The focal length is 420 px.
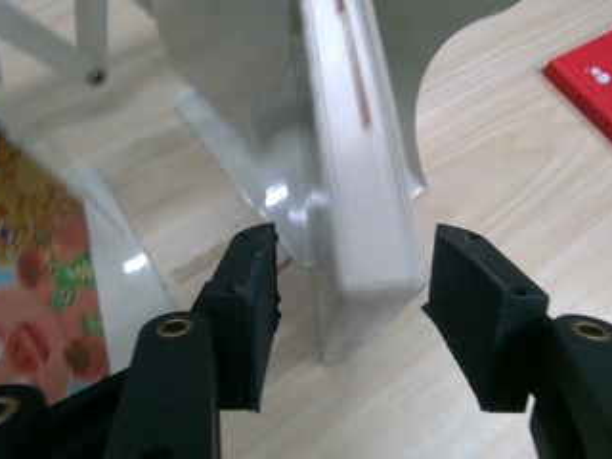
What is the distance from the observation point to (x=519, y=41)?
27.9cm

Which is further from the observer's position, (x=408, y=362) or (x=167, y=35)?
(x=167, y=35)

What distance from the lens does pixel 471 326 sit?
82 millimetres

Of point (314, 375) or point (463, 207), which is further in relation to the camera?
point (463, 207)

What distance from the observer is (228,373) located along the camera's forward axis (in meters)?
0.077

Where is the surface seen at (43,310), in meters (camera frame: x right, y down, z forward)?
(-0.099, 0.031, 0.159)

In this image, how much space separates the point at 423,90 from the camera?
259 mm

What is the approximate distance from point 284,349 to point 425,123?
0.156m

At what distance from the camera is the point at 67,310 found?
0.173 meters

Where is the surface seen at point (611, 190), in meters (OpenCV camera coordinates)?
(0.177, -0.023, 0.233)

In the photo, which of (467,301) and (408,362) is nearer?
(467,301)

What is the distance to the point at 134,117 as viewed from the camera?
0.804ft

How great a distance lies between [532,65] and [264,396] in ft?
0.866

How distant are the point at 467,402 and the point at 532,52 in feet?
0.762

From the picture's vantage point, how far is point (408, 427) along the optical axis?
18.2cm

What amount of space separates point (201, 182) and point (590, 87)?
9.55 inches

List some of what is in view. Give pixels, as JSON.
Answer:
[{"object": "white book", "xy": [364, 180]}]

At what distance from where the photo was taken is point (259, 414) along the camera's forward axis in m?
0.183
